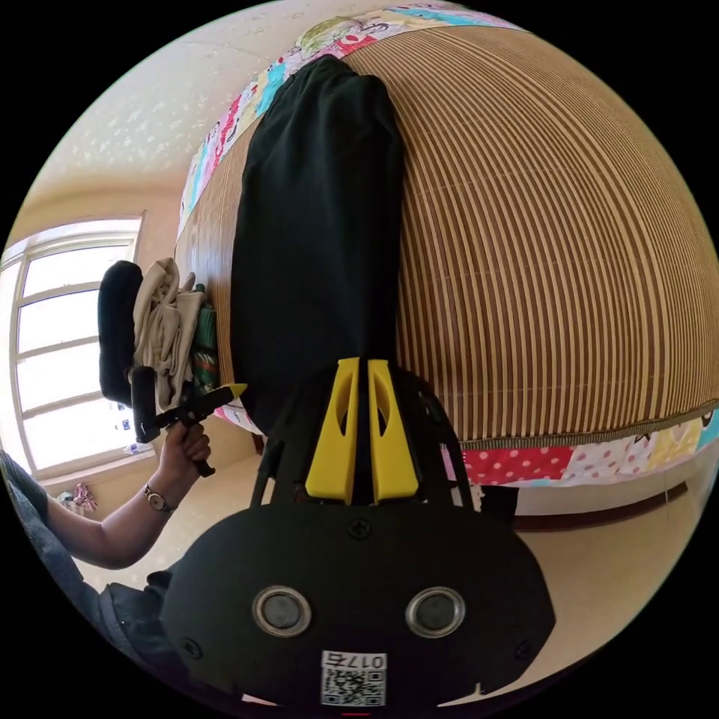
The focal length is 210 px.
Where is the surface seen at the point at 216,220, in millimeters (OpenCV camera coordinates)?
(-403, -408, 419)

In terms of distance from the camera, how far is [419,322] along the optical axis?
17.7 cm

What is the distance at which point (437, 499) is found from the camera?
0.056 m

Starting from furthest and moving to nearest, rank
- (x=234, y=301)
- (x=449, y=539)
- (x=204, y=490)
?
(x=204, y=490) → (x=234, y=301) → (x=449, y=539)

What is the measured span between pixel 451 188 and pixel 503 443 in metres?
0.228

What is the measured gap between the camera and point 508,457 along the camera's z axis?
14.8cm

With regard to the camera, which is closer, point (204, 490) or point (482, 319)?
point (482, 319)

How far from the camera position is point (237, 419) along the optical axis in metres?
0.440

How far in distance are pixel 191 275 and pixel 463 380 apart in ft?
2.247

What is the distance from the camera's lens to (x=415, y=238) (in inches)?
6.61

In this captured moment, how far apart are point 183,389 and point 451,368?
55.1cm

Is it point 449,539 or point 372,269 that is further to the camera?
point 372,269

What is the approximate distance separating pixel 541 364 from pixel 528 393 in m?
0.025

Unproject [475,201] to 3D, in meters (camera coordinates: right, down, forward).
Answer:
(0.098, -0.142, 0.132)

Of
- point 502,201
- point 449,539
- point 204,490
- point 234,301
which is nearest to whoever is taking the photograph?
point 449,539

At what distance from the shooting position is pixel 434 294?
0.167 meters

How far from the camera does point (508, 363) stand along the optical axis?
0.460 ft

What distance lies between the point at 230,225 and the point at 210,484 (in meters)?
1.653

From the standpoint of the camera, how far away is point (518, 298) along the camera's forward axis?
5.11 inches

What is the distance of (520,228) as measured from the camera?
0.384 feet

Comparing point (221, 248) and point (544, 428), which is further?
point (221, 248)

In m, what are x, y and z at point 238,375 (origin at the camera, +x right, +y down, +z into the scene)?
(-0.228, 0.015, 0.352)

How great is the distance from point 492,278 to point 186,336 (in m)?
0.577
